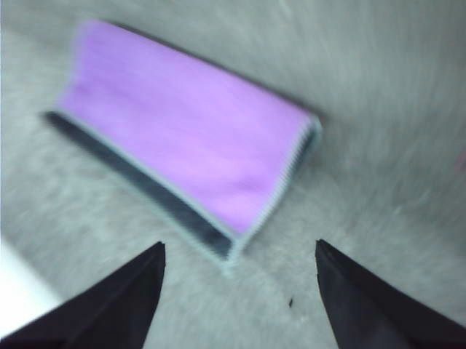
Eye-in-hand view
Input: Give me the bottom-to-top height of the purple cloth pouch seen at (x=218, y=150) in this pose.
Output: I'd say 2.0cm.
